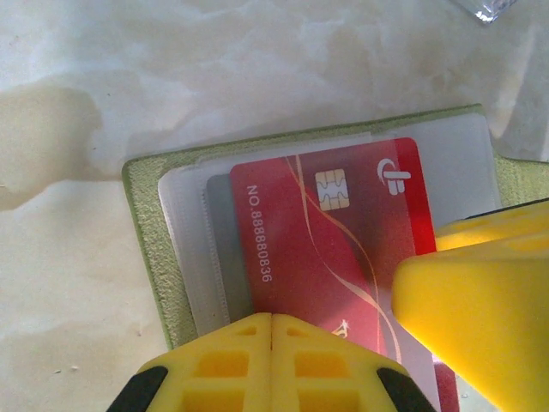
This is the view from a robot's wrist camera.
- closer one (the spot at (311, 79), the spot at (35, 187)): The spot at (35, 187).
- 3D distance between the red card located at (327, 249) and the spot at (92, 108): 0.071 m.
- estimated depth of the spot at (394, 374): 0.062 m.
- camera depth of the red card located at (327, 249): 0.093 m.
